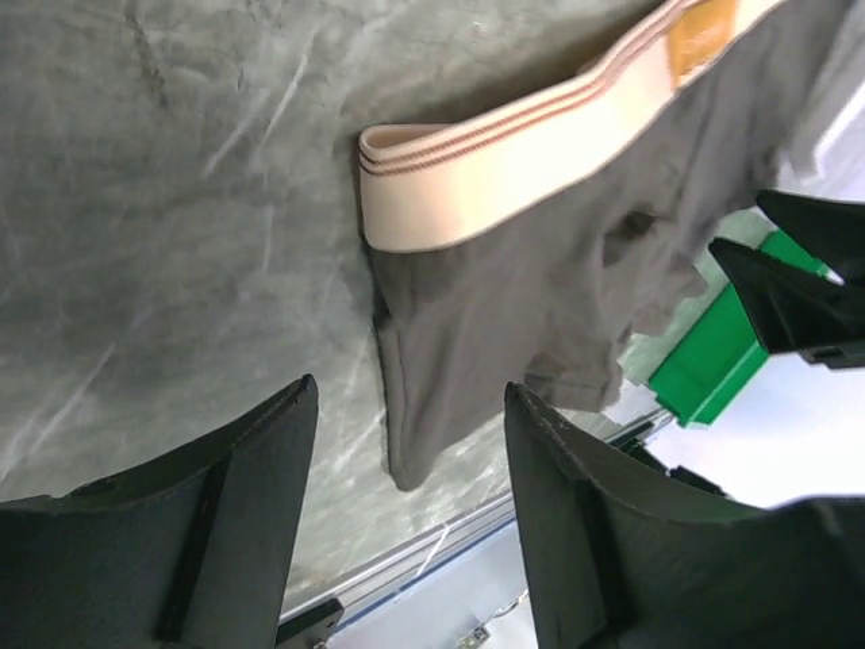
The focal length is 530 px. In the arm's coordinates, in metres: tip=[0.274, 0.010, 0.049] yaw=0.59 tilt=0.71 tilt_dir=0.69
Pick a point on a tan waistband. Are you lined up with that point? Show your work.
Tan waistband: at (439, 183)
Spot straight below the gripper: (325, 305)
Offset right in the picture ~ 0.029 m
Offset up in the picture ~ 0.044 m
Picture right, in the arm's axes = (cos(yaw), sin(yaw)) = (cos(0.59), sin(0.59)) = (0.831, 0.556)
Picture up, in the arm's axes = (-sin(yaw), cos(yaw)) = (-0.556, 0.831)
Move = offset right * picture right + offset up * picture up = 0.029 * (0.831, 0.556) + 0.044 * (-0.556, 0.831) = (0.000, 0.053) m
Goal = tip + move = (0.274, 0.010) + (0.000, 0.053) = (0.274, 0.063) m
Distance to move = sqrt(0.000**2 + 0.053**2) = 0.053 m
Lined up (within 0.02 m)? 0.053 >= 0.02, so no
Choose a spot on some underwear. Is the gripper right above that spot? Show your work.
Underwear: at (535, 229)
Spot straight below the gripper: (325, 305)
Offset right in the picture ~ 0.098 m
Offset up in the picture ~ -0.013 m (measured parallel to the ground, though from here the point appears above the landing spot)
Picture right, in the arm's axes = (cos(yaw), sin(yaw)) = (cos(0.59), sin(0.59)) = (0.831, 0.556)
Picture up, in the arm's axes = (-sin(yaw), cos(yaw)) = (-0.556, 0.831)
Move = offset right * picture right + offset up * picture up = 0.098 * (0.831, 0.556) + (-0.013) * (-0.556, 0.831) = (0.089, 0.044) m
Goal = tip + move = (0.274, 0.010) + (0.089, 0.044) = (0.363, 0.054) m
Distance to move = sqrt(0.089**2 + 0.044**2) = 0.099 m
Lined up (within 0.02 m)? 0.099 >= 0.02, so no
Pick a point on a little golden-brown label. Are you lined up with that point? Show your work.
Little golden-brown label: at (698, 37)
Spot straight below the gripper: (325, 305)
Offset right in the picture ~ 0.160 m
Offset up in the picture ~ 0.054 m
Picture right, in the arm's axes = (cos(yaw), sin(yaw)) = (cos(0.59), sin(0.59)) = (0.831, 0.556)
Picture up, in the arm's axes = (-sin(yaw), cos(yaw)) = (-0.556, 0.831)
Move = offset right * picture right + offset up * picture up = 0.160 * (0.831, 0.556) + 0.054 * (-0.556, 0.831) = (0.103, 0.134) m
Goal = tip + move = (0.274, 0.010) + (0.103, 0.134) = (0.377, 0.144) m
Distance to move = sqrt(0.103**2 + 0.134**2) = 0.169 m
Lined up (within 0.02 m)? 0.169 >= 0.02, so no
